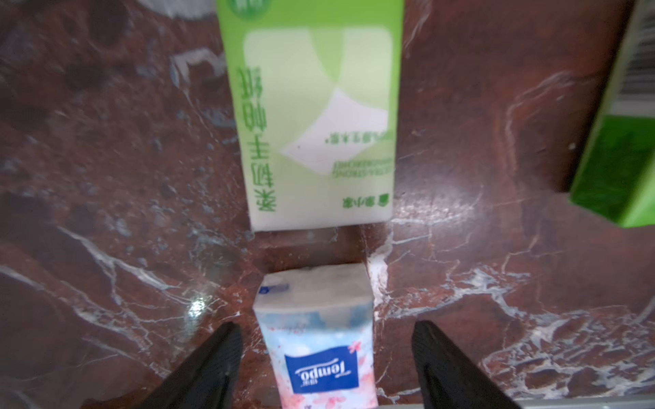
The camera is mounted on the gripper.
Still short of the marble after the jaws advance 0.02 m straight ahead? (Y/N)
Y
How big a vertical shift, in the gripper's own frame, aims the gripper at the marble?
up: 0.052 m
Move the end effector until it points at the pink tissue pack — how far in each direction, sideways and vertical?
left: 0.004 m; down: 0.011 m
